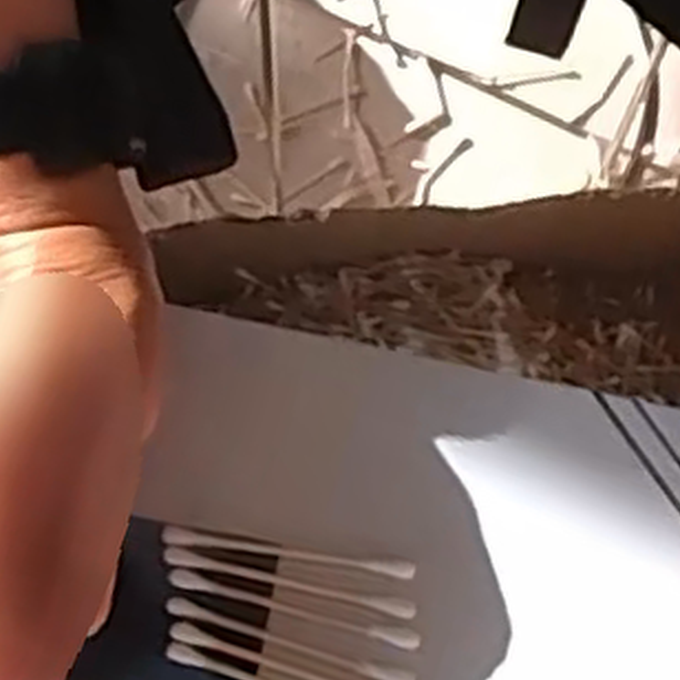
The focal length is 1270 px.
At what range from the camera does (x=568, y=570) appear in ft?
1.228

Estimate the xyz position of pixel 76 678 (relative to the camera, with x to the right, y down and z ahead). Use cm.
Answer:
(-7.4, 9.5, 36.3)

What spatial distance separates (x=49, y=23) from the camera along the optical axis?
344 mm

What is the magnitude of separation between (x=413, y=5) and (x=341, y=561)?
2.063ft

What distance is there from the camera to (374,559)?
0.374 meters

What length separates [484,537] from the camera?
378mm

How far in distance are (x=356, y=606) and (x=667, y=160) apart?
600 mm

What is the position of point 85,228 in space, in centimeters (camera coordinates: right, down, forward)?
(-6.9, -3.0, 34.3)

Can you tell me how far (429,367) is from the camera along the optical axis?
38.9cm

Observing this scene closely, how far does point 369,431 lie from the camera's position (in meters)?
0.383

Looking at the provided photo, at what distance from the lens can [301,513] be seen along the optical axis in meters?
0.379

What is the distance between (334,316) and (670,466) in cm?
42.0

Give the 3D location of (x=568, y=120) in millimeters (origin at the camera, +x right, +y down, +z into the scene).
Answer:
(162, -156, 894)

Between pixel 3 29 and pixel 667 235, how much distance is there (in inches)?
20.32

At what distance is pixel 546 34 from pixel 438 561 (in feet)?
0.737

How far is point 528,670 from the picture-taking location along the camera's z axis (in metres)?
0.368

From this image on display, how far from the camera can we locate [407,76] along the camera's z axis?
0.904 meters

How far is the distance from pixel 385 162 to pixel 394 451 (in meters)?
0.532
